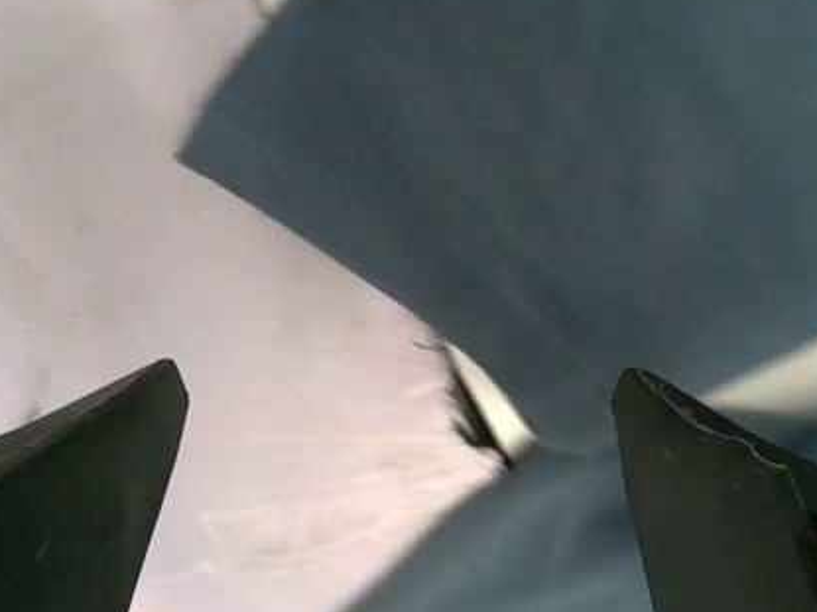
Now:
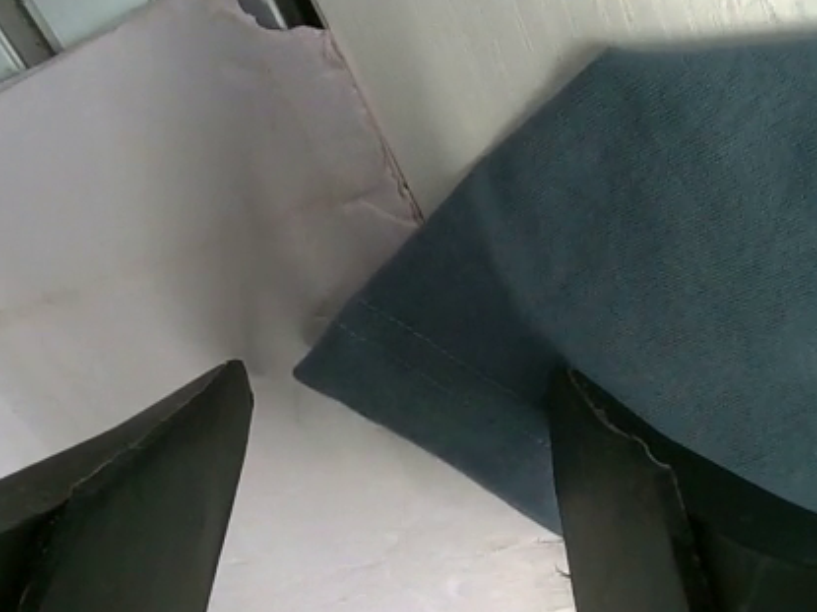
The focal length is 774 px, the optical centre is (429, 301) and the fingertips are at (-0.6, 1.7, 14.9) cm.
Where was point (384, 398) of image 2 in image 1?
[251, 177]
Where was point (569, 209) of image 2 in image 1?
[377, 4]
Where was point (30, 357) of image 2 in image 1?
out of view
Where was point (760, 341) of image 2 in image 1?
[531, 96]
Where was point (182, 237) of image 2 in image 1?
[80, 45]
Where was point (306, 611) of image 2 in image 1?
[213, 415]
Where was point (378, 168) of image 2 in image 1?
out of view
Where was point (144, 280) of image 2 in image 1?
[55, 88]
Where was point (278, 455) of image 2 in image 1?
[174, 246]
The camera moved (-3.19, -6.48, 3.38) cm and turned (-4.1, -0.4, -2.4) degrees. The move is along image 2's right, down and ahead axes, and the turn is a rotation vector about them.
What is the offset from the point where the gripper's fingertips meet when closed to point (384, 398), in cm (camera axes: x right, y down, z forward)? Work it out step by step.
Same point in image 1: (251, 177)
Lens distortion: small
Corrected for the turn = (251, 177) rotated by (4.1, 0.4, 2.4) degrees = (261, 112)
Parallax in y = 112 - 398 = -286 px
Pixels from centre = 112 - 301 = -189 px
Depth = (focal length * move down - pixels from centre * move ahead) / parallax = (774 * (-6.48) - (-189) * 3.38) / (-286) = (-5015.52 - (-638.82)) / (-286) = -4376.7 / (-286) = 15.3 cm
Right of the camera = (x - centre x) * depth / focal length = (384 - 429) * 15.3 / 774 = -0.9 cm
Down from the camera = (y - centre y) * depth / focal length = (398 - 301) * 15.3 / 774 = 1.9 cm
Offset = (right, down, depth) - fingertips = (-0.9, 1.9, 15.3) - (-0.6, 1.7, 14.9) = (-0.3, 0.2, 0.4) cm
Would closing now pinch that exact spot? yes
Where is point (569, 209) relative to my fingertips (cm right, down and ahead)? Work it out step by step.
Same point in image 1: (377, 4)
Lens distortion: small
Corrected for the turn = (377, 4) rotated by (4.1, 0.4, 2.4) degrees = (395, -63)
Parallax in y = -63 - 209 = -272 px
Pixels from centre = -63 - 301 = -364 px
Depth = (focal length * move down - pixels from centre * move ahead) / parallax = (774 * (-6.48) - (-364) * 3.38) / (-272) = (-5015.52 - (-1230.32)) / (-272) = -3785.2 / (-272) = 13.9 cm
Right of the camera = (x - centre x) * depth / focal length = (569 - 429) * 13.9 / 774 = 2.5 cm
Down from the camera = (y - centre y) * depth / focal length = (209 - 301) * 13.9 / 774 = -1.7 cm
Offset = (right, down, depth) - fingertips = (2.5, -1.7, 13.9) - (-0.6, 1.7, 14.9) = (3.1, -3.4, -1.0) cm
Would closing now pinch that exact spot? no
